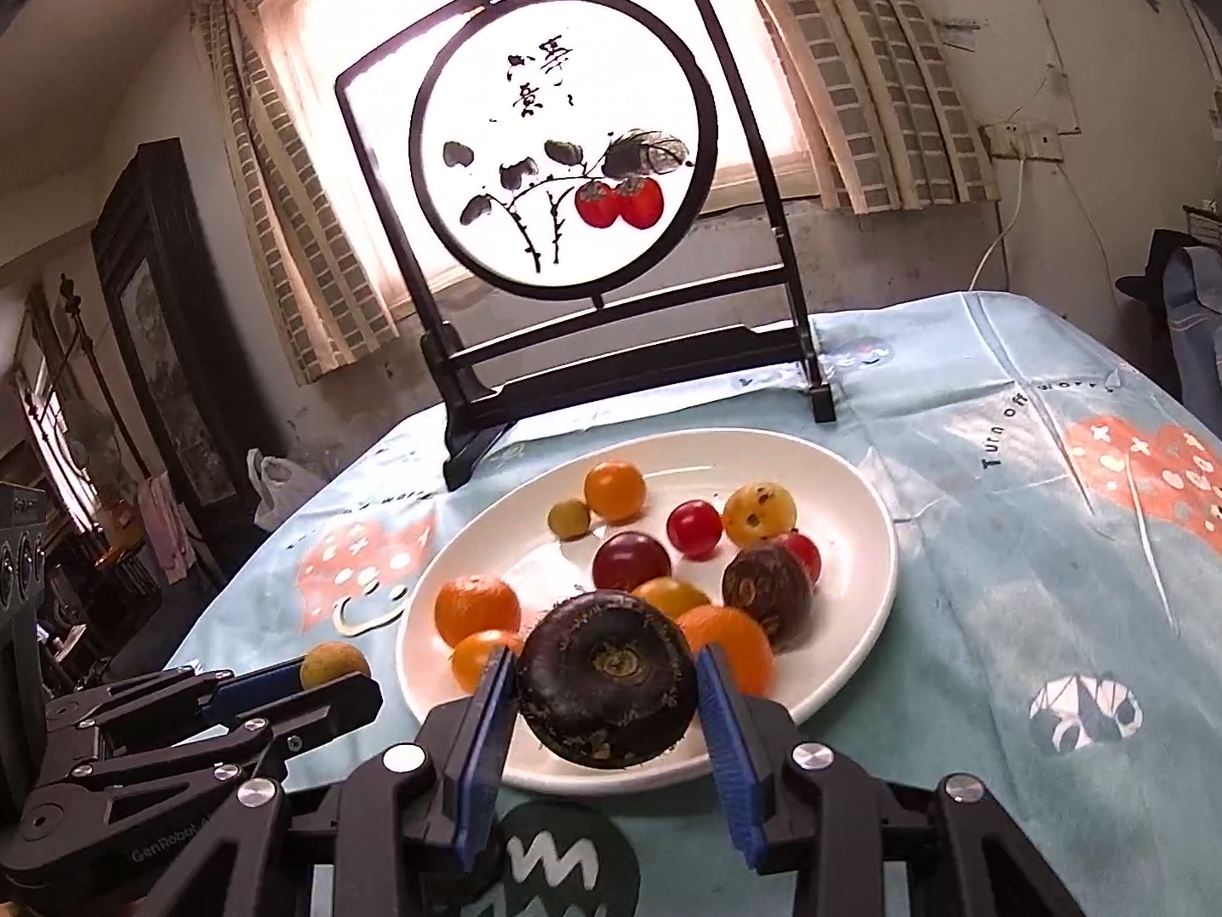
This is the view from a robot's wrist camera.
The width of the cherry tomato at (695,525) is 0.03 metres.
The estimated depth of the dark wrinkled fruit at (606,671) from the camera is 0.11 metres.
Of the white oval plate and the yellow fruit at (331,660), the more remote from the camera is the white oval plate.
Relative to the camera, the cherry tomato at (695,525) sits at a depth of 0.27 metres.
